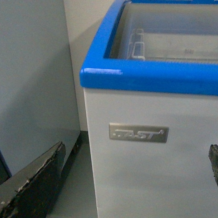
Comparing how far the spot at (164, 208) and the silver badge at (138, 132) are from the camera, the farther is the spot at (164, 208).
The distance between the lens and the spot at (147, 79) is 18.9cm.
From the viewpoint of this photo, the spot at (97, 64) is 20.3cm away.
